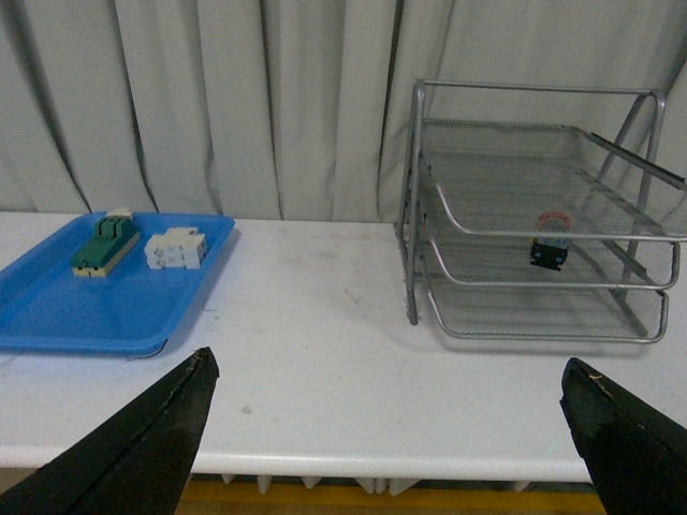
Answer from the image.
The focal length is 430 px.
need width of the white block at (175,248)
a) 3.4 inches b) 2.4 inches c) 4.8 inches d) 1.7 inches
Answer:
a)
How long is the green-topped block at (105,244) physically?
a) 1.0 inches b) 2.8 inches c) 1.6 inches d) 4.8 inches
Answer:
d)
